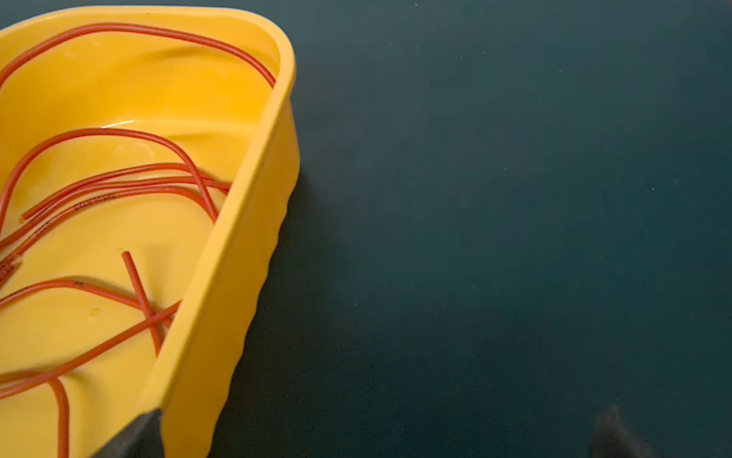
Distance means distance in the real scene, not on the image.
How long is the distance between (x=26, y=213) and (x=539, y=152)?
0.26 meters

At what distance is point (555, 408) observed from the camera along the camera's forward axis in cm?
15.7

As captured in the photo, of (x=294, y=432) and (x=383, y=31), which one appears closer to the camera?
(x=294, y=432)

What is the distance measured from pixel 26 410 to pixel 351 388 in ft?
0.41

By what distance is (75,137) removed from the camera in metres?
0.24

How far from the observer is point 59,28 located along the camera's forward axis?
0.21 m

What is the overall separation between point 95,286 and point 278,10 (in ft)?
0.72

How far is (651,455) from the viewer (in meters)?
0.08

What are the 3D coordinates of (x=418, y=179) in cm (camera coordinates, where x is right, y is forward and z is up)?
(2.7, 21.8, 2.4)

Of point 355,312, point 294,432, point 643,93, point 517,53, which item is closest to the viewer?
point 294,432

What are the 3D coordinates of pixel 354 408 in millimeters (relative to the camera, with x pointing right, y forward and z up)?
(-4, 165, -61)

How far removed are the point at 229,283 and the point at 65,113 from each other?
0.17 meters

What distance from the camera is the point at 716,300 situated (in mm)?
170

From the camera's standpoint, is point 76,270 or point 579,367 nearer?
point 579,367

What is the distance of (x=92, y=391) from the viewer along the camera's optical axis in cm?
17.5

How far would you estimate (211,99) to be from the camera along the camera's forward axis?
0.23 meters

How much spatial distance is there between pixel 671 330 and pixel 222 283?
16.5 centimetres

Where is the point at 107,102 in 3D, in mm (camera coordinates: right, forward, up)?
(-144, 241, 67)

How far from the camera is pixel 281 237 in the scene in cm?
20.8

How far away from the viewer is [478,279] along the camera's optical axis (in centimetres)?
18.6

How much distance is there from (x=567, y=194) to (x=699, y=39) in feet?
0.50

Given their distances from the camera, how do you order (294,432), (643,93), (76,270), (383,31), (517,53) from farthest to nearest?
(383,31) → (517,53) → (643,93) → (76,270) → (294,432)

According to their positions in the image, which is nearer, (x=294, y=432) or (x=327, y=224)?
(x=294, y=432)
